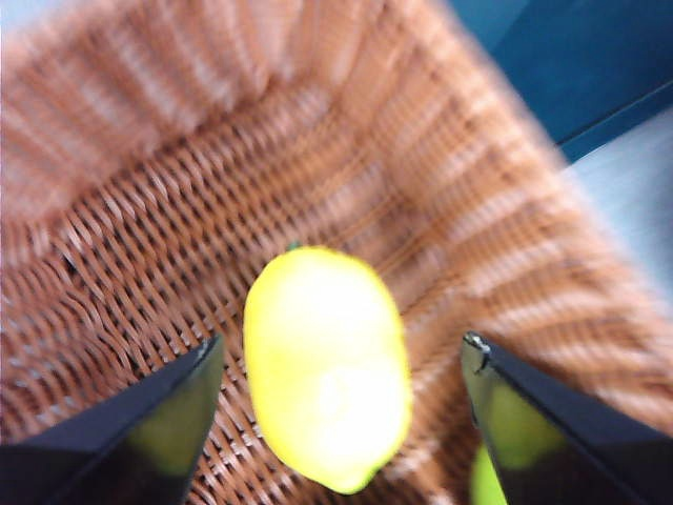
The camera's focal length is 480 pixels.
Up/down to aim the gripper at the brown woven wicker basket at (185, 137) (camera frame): up
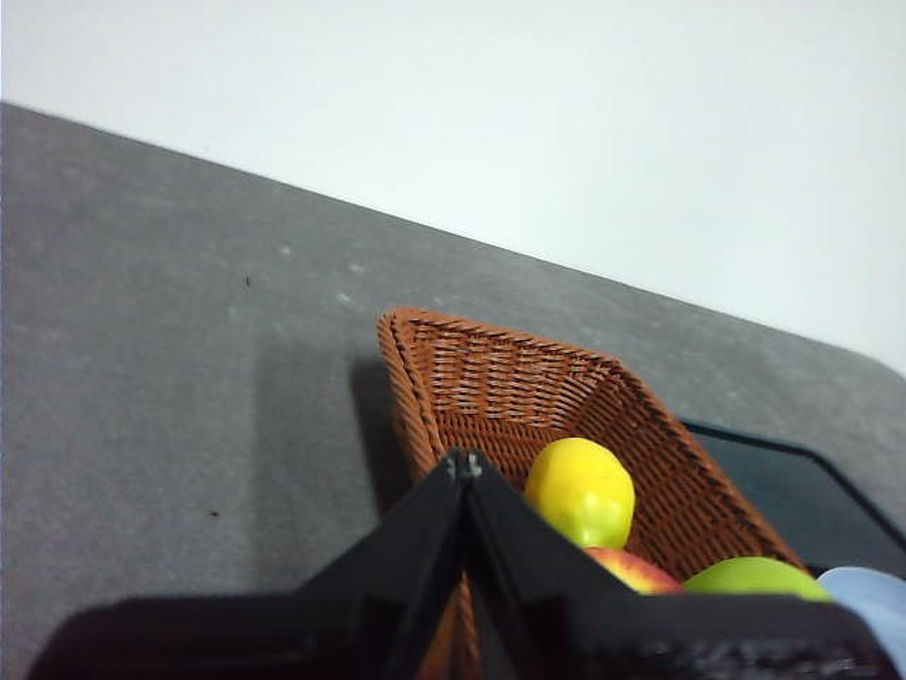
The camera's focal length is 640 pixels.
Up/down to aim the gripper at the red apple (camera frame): down
